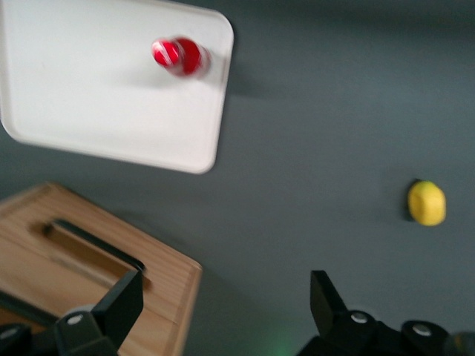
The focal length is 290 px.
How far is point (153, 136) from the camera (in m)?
0.505
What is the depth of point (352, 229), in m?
0.564
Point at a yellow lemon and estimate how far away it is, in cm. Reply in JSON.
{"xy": [426, 198], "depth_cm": 49.5}
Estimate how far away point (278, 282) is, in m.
0.608
